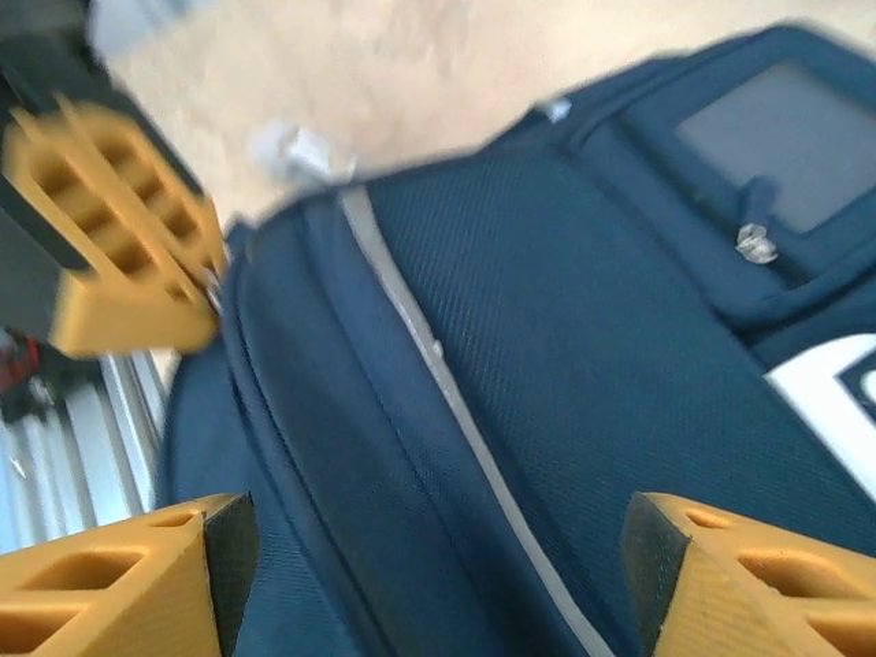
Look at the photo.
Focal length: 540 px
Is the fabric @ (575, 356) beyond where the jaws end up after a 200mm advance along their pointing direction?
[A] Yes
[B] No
B
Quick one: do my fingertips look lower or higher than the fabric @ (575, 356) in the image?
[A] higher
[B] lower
B
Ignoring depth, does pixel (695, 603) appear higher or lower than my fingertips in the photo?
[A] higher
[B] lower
B
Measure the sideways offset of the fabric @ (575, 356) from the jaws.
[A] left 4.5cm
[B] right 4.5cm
B
